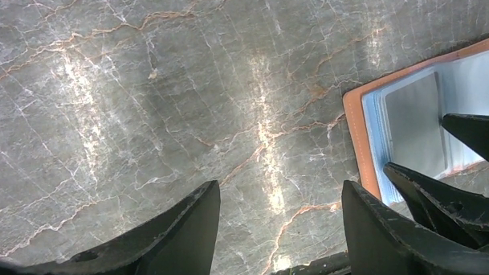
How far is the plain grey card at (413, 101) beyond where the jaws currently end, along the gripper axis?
10.9 centimetres
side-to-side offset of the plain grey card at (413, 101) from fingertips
9.8 centimetres to the right
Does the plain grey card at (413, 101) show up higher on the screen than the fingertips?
yes
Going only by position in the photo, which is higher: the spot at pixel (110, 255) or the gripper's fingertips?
the gripper's fingertips
